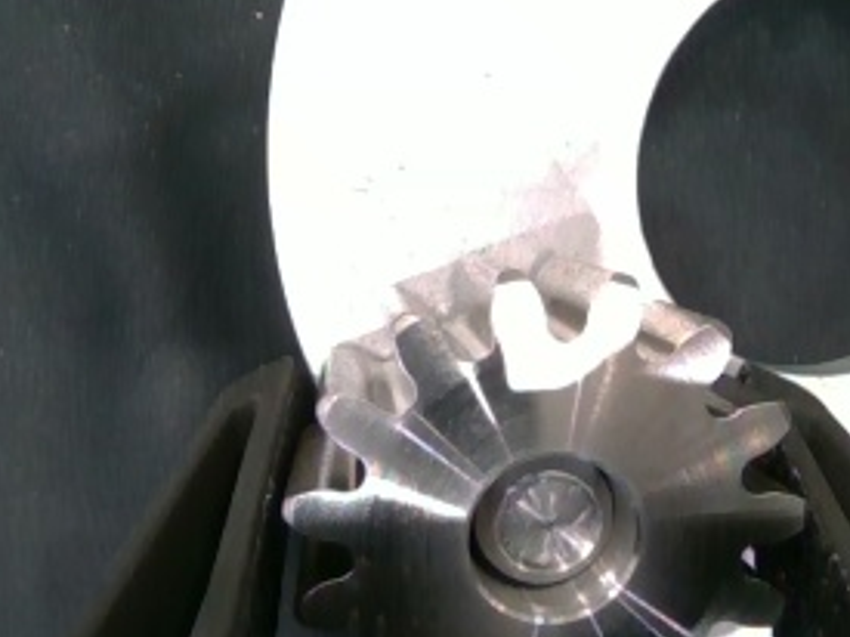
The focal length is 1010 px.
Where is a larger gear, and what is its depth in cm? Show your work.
Position in the image: (557, 517)
Endpoints: (310, 448), (753, 576)
Span in pixels = sqrt((753 - 310)^2 + (576 - 448)^2) = 461 px
Real span ≈ 4.6 cm
Depth = focal length * real span / span in pixels = 1010 * 4.6 / 461 = 10.1 cm
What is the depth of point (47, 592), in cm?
13.3
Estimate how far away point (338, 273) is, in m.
0.121
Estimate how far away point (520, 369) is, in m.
0.093
